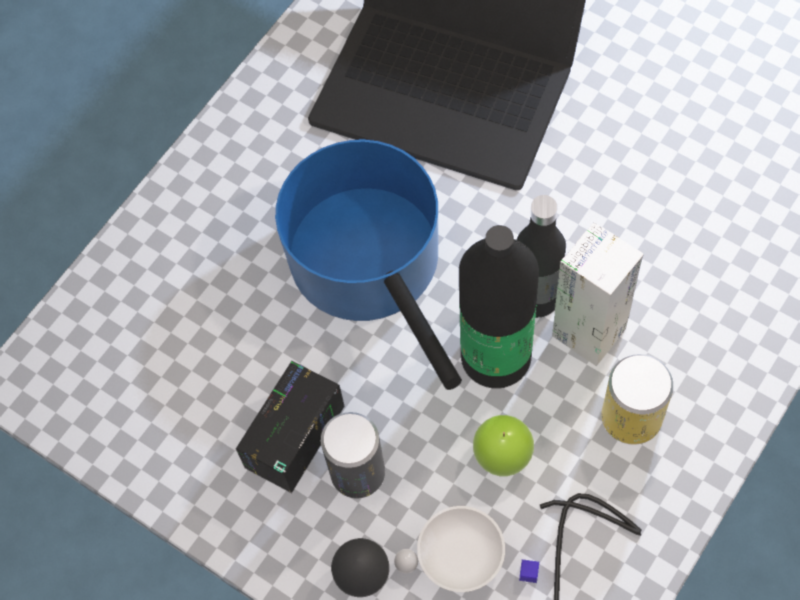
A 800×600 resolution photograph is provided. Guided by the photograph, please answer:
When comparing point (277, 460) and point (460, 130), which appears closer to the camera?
point (277, 460)

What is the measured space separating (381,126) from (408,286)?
0.880 feet

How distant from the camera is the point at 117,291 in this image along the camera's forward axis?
1.806m

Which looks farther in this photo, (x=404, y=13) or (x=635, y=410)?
(x=404, y=13)

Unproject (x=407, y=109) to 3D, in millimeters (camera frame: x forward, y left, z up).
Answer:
(1890, -10, 257)

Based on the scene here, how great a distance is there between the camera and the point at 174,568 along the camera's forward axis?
226.1 cm

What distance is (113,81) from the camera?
267.9cm

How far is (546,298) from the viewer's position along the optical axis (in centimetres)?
171.3

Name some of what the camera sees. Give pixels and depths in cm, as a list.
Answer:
- can [637,399]: 158.9 cm

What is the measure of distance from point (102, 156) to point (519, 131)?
1.029 metres

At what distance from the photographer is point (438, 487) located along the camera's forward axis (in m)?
1.671

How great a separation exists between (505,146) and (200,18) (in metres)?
1.080

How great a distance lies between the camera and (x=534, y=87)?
1.894 m

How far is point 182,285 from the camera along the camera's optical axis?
1.805 m

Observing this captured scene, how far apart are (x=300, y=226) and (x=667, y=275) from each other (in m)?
0.476

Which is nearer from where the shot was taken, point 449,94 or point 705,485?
point 705,485

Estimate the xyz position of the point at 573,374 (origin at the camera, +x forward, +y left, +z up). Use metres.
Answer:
(1.725, -0.213, -0.092)

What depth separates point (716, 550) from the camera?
2230 mm
